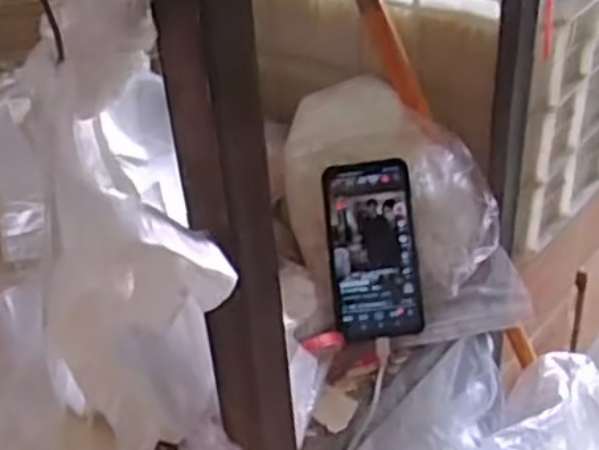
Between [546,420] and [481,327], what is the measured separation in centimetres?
13.9

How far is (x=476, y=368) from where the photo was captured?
811 millimetres

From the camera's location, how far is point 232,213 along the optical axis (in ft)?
1.487

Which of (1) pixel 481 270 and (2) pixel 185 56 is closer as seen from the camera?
(2) pixel 185 56

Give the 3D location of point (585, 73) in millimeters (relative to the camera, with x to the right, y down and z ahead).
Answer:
(321, -167, 959)

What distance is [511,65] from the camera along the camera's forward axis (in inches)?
27.65

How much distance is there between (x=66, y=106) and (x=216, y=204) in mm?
89

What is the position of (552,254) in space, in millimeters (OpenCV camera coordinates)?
(361, 44, 1194)

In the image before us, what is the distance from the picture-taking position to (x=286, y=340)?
537 mm

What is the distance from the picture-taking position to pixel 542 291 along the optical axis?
1174mm

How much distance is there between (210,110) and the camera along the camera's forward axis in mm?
423

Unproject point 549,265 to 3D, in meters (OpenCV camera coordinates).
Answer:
(0.356, 0.059, 1.188)

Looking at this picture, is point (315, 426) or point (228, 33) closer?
point (228, 33)

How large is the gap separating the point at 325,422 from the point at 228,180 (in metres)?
0.274

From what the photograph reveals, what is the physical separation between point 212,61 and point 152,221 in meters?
0.081

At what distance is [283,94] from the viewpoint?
103.7 centimetres

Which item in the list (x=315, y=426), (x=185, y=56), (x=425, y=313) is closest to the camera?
(x=185, y=56)

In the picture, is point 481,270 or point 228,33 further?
point 481,270

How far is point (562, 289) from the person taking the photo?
1234mm

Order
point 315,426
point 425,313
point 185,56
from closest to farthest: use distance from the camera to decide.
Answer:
point 185,56 → point 315,426 → point 425,313

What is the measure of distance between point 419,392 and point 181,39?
49.6 centimetres

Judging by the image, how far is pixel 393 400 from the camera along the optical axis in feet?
2.279

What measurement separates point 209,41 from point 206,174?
70 millimetres
